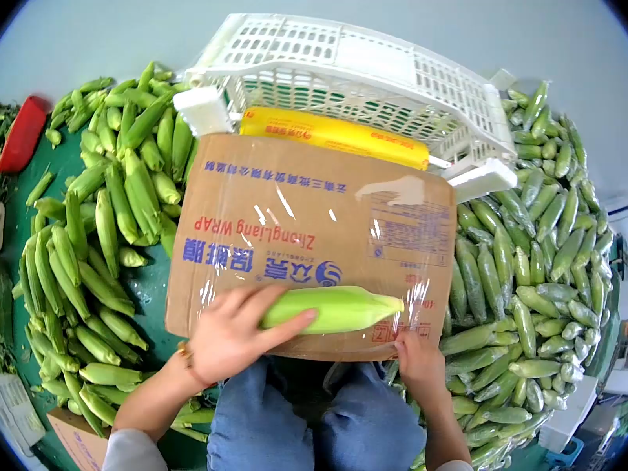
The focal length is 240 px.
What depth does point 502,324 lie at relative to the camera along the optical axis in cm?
54.0

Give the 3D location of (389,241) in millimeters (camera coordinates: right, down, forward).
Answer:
(126, 10, 389)

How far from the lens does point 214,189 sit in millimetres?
354

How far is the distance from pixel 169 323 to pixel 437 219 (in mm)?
494

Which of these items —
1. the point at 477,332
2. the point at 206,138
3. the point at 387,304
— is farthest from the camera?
the point at 477,332

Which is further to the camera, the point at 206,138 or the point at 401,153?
the point at 401,153

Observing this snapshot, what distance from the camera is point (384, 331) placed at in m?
0.368

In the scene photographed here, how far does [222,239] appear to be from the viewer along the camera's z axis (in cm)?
34.5

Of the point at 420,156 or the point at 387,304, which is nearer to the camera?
the point at 387,304

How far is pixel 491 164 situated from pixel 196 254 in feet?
1.631

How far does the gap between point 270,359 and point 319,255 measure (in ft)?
0.650

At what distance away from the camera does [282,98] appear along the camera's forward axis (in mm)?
472

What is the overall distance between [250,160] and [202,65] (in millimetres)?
177

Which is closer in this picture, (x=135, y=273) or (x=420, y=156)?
(x=420, y=156)

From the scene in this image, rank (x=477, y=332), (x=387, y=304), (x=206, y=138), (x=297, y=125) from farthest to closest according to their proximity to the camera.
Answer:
(x=477, y=332) → (x=297, y=125) → (x=206, y=138) → (x=387, y=304)

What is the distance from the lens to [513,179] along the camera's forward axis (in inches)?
11.97

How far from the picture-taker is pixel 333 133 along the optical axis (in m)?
0.468

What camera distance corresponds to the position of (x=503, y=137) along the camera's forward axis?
0.946 feet

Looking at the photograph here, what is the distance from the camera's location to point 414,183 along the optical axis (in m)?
0.411

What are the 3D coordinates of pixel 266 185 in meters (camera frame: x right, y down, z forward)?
(-0.076, -0.079, 0.372)

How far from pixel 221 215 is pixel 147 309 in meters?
0.475

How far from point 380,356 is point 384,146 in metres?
0.414

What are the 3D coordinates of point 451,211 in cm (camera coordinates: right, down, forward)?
(26.6, -4.6, 41.3)
